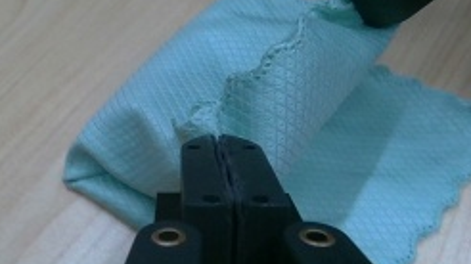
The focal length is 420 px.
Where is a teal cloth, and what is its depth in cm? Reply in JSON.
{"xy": [265, 75], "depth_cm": 11.3}
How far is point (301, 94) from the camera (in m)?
0.114
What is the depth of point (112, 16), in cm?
21.9
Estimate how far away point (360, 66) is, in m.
0.128
